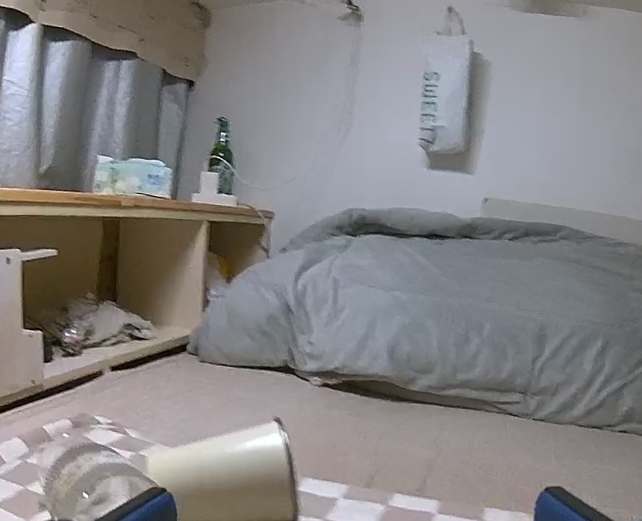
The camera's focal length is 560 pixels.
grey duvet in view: Y
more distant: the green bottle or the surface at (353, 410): the green bottle
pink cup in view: N
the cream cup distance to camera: 36.1 cm
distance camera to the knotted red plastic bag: not visible
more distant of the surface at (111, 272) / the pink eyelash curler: not visible
